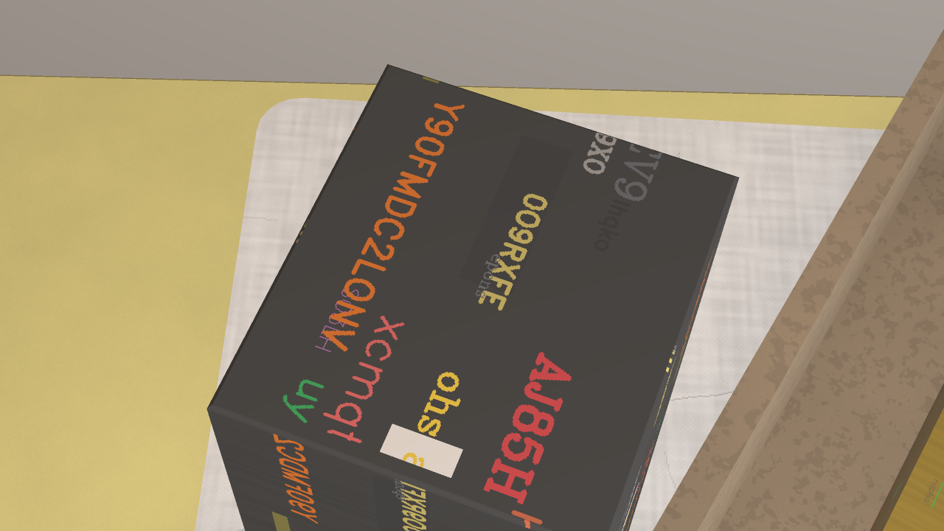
Question: How far off is pixel [533, 296] from whoever took this picture?
Answer: Estimated at 26.1 cm.

Question: How far off is pixel [205, 509] from whoever took this picture?
Answer: Estimated at 45.8 cm.

Question: How far off is pixel [81, 65] from whoever took this picture?
Answer: Estimated at 90.2 cm.

Question: How far off is pixel [355, 358] from whoever took this picture?
Answer: Estimated at 25.4 cm.

Question: How far off is pixel [750, 181] from whoever took this picture?
Answer: Estimated at 52.3 cm.

